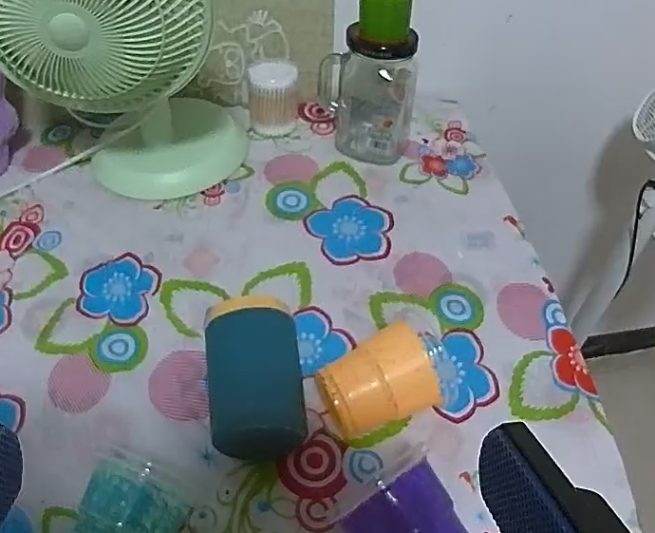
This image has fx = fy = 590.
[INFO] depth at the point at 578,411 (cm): 43
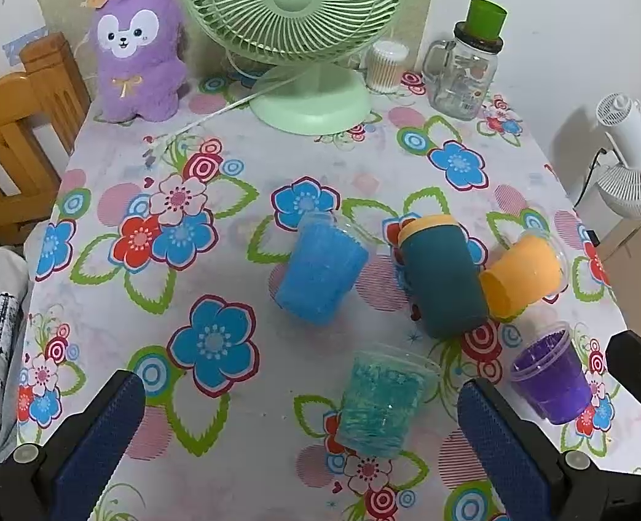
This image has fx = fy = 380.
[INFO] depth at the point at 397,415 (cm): 26
